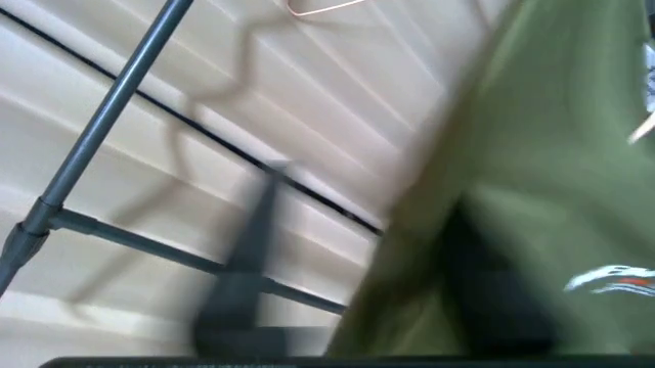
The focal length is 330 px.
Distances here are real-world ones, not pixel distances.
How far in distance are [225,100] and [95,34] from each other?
0.214m

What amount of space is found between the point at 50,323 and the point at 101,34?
0.517 meters

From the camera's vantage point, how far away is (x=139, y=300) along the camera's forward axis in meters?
0.661

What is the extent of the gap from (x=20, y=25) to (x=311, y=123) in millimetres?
492

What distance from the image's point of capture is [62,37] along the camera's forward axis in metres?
0.453

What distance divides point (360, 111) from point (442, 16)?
32.6 centimetres

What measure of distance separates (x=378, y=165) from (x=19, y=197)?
726mm

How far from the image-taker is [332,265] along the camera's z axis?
98.3 cm

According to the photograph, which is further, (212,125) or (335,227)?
(335,227)

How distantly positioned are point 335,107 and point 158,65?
0.354 m

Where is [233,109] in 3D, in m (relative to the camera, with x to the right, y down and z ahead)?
(-0.173, -0.138, 0.630)

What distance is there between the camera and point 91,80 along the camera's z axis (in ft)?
1.604

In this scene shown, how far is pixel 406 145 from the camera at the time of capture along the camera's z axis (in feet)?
2.978

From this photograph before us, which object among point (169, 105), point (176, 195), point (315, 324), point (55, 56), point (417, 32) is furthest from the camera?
point (315, 324)

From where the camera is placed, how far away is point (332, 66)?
2.392 feet

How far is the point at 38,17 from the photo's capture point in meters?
0.433

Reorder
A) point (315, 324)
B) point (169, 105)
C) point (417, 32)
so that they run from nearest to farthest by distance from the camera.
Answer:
point (169, 105) < point (417, 32) < point (315, 324)

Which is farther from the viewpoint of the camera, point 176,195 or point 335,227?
point 335,227

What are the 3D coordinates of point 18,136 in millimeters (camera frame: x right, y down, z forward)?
(-469, -71, 508)

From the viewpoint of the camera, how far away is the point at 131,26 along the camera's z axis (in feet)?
1.692

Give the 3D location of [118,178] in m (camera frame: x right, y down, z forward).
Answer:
(-0.369, -0.008, 0.591)

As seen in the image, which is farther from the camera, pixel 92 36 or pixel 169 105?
pixel 169 105

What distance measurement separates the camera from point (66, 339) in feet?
2.104
